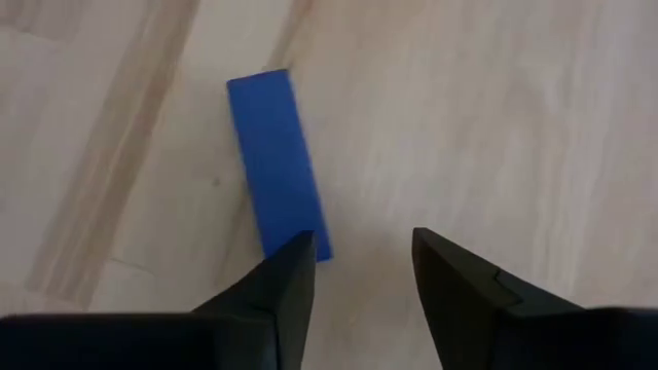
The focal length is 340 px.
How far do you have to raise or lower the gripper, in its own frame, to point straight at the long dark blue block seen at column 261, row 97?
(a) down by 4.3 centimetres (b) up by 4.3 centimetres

b

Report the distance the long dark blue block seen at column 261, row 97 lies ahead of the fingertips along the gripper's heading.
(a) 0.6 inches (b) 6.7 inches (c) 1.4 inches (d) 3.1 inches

c

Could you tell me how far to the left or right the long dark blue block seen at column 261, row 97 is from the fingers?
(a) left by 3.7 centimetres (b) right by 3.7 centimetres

a

